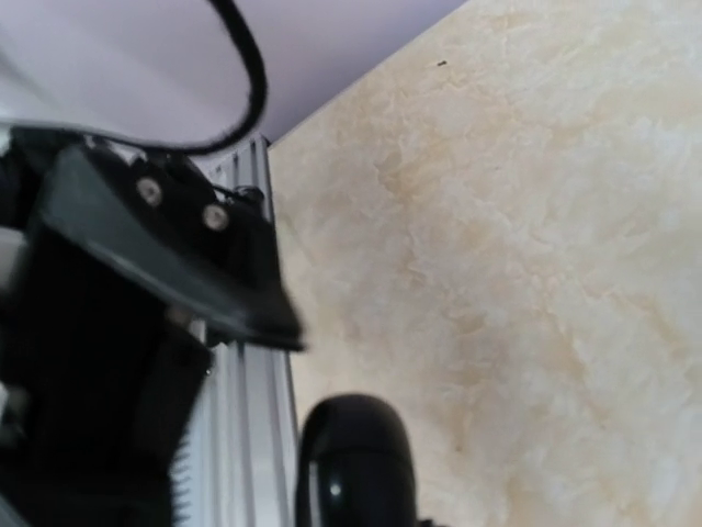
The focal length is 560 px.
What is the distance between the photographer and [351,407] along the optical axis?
9.6 cm

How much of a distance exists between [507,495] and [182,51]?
577 millimetres

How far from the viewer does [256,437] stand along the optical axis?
40.2 centimetres

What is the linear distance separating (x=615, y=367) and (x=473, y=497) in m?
0.102

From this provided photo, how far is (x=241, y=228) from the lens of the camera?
160mm

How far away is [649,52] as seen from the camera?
37.5 centimetres

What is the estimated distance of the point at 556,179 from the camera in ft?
1.205

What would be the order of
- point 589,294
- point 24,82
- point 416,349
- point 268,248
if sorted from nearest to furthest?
point 268,248 → point 589,294 → point 416,349 → point 24,82

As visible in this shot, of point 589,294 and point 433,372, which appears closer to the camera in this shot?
point 589,294

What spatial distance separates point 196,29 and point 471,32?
30.8cm

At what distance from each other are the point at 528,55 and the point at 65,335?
44.5cm

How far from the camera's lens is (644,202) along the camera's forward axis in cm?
31.3

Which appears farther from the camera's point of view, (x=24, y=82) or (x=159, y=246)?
(x=24, y=82)

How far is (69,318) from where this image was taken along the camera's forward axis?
0.487ft

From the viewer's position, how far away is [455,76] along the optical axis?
0.514 meters

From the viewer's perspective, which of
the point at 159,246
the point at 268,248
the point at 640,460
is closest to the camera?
the point at 159,246

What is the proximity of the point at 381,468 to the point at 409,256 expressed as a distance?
33.5 cm

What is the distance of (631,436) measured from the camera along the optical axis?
0.813 feet

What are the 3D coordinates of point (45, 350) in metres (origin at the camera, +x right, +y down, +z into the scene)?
(-0.085, 0.025, 0.146)

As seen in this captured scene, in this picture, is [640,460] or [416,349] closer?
[640,460]

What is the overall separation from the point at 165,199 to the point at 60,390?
0.210 ft

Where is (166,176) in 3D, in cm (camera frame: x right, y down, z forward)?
(-5.0, -2.4, 15.1)

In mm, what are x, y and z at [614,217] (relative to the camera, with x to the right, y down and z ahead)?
(164, -28, 321)
